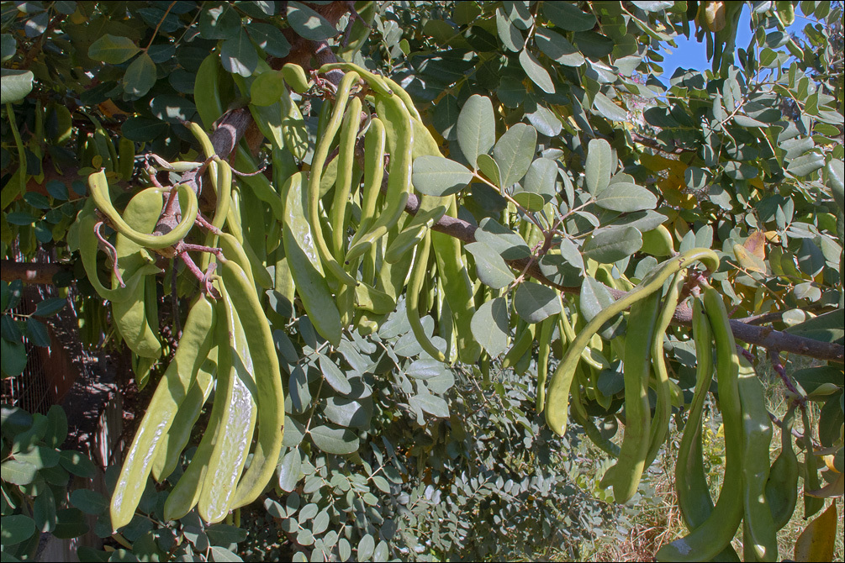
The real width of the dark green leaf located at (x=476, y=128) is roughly 0.029 m.
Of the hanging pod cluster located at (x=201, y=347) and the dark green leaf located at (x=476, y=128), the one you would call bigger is the hanging pod cluster.
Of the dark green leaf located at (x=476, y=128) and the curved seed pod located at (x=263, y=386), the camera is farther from the dark green leaf.
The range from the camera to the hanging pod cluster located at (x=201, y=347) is 0.422 m.
